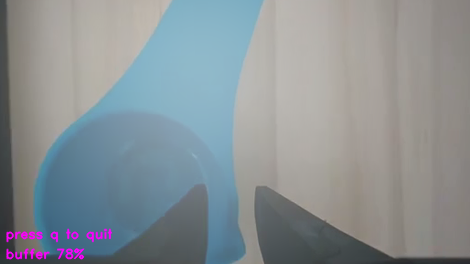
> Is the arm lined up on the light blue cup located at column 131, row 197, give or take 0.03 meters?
No.
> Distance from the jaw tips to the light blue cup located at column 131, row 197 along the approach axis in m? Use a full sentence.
The light blue cup located at column 131, row 197 lies ahead of the gripper tips, along the gripper axis, by 0.018 meters.
